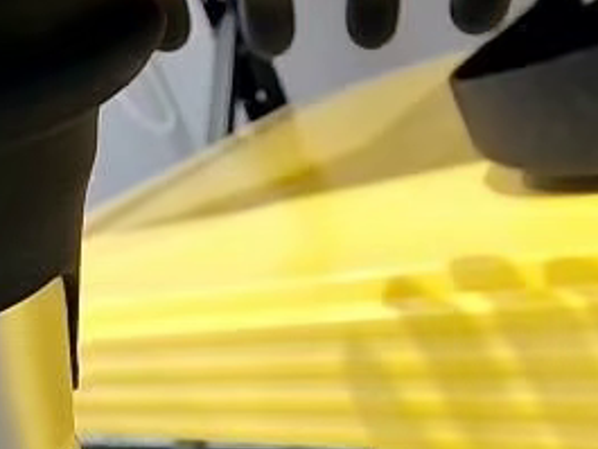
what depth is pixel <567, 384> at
0.191 m
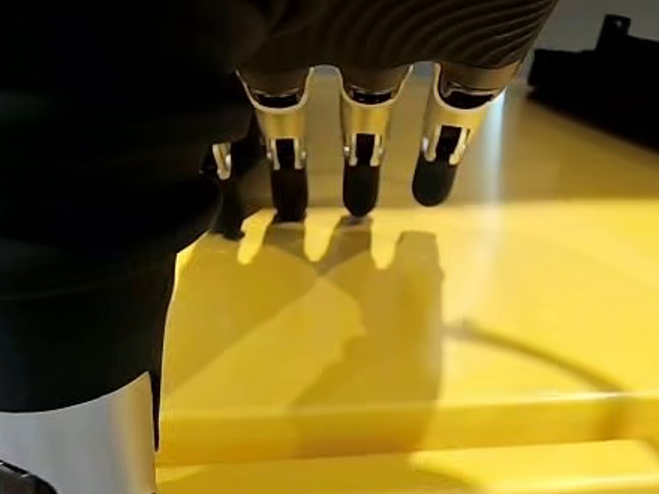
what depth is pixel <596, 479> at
0.102 m
